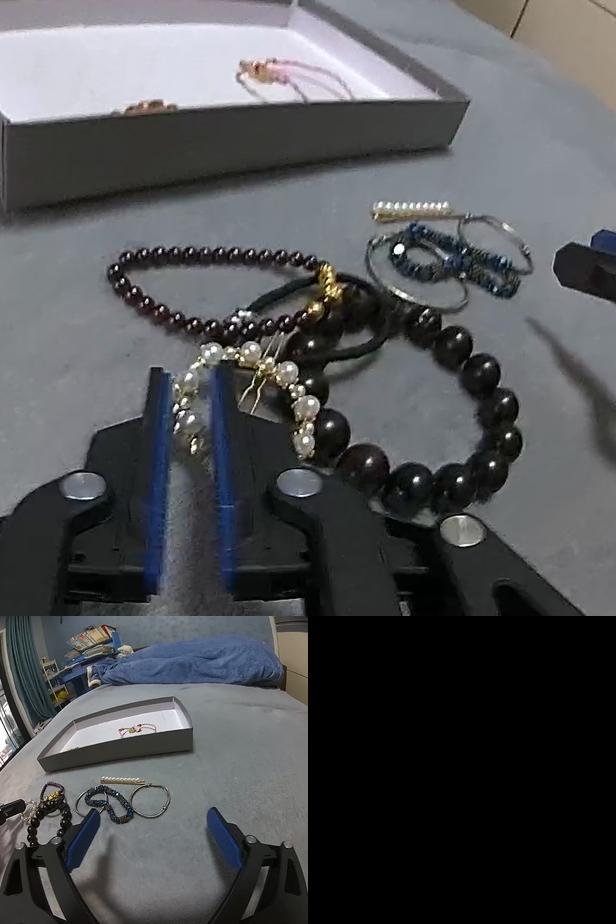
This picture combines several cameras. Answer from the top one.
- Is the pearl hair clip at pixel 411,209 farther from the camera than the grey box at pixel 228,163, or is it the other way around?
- The pearl hair clip.
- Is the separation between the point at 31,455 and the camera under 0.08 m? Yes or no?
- No.
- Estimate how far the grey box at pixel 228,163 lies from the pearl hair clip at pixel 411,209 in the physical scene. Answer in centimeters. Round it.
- ~10 cm.
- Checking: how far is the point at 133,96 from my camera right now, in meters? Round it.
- ~0.25 m.
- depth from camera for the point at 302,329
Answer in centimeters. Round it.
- ~16 cm.
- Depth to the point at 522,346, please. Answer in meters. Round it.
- ~0.22 m.
